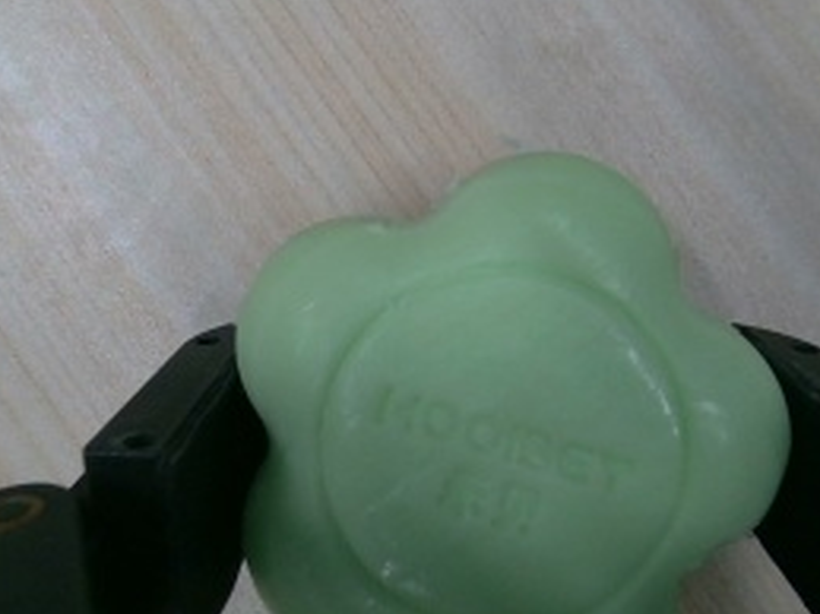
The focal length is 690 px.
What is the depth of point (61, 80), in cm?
10.6
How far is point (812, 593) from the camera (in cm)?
7.6
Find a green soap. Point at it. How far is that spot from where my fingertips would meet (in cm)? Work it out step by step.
Where the fingertips would meet: at (480, 353), depth ≈ 11.2 cm
Green soap: at (527, 422), depth ≈ 6.5 cm
Forward = object depth − fingertip depth = 6.5 − 11.2 = -4.7 cm
Right of the fingertips ≈ 0.1 cm
Down from the fingertips ≈ 0.4 cm
Distance = √(forward² + right² + down²) = √((-4.7)² + 0.1² + 0.4²) = 4.7 cm
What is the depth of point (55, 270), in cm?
10.7
